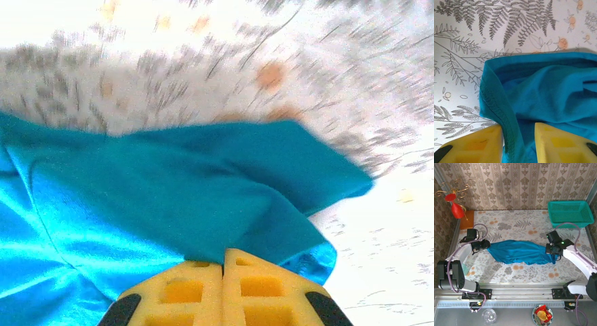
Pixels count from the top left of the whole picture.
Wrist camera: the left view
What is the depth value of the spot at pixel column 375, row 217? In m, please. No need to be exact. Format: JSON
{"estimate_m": 0.20}
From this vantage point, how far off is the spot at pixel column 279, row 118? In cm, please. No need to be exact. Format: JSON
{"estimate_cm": 20}
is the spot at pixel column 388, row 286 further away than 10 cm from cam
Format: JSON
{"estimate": true}
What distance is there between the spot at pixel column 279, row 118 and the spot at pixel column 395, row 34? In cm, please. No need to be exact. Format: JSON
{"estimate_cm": 10}
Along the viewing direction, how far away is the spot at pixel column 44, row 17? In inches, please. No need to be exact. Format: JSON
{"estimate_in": 8}
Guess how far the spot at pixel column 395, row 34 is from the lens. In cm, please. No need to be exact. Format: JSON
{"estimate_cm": 19}
